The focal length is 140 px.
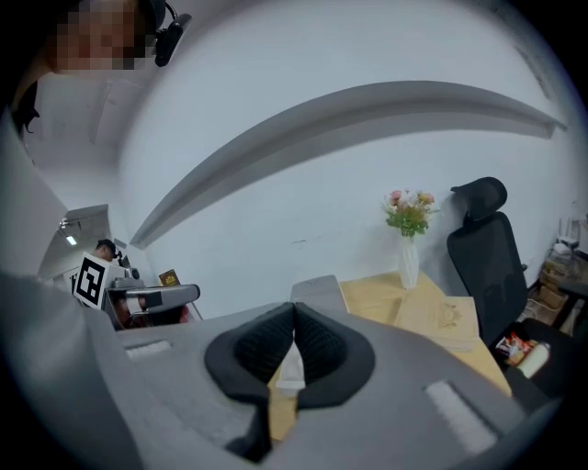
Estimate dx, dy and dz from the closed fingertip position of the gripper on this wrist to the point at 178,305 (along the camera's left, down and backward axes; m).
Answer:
(0.159, 0.050, -0.046)

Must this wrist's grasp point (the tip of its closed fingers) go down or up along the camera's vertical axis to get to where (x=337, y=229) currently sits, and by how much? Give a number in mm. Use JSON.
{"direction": "up", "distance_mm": 72}

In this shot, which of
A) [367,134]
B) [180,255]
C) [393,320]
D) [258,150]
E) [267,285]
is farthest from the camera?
[180,255]

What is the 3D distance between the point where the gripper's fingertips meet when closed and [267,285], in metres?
0.766

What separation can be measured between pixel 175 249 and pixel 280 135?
4.339 feet

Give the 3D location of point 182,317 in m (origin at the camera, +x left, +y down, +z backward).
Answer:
(0.190, 0.143, -0.178)

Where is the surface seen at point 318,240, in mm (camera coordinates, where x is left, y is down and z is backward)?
(-120, 30, -667)

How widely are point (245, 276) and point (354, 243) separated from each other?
678 millimetres

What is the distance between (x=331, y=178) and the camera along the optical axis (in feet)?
1.952

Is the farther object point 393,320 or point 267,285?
point 267,285

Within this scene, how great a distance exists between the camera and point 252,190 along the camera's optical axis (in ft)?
2.351

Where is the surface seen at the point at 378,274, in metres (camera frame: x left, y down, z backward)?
(-0.423, 0.199, -0.611)

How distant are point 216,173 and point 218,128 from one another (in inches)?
12.06

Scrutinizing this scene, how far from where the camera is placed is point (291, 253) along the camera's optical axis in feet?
2.368

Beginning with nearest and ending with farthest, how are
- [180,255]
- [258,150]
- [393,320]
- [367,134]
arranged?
[393,320] < [367,134] < [258,150] < [180,255]

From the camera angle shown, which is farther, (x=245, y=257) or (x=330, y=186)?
(x=245, y=257)

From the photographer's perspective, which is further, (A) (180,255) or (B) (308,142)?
(A) (180,255)

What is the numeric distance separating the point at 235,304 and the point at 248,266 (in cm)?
39.2

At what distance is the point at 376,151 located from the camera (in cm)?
51.4

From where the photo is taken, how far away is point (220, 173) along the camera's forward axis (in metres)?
0.757

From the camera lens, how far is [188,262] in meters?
1.035

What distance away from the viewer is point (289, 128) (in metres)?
0.560

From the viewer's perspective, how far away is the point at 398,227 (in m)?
0.429

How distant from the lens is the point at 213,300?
1.032 meters

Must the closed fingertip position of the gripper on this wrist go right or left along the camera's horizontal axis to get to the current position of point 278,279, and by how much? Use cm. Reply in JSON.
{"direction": "left", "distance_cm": 8.0}

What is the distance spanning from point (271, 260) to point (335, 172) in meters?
0.564

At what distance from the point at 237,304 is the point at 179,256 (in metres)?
0.725
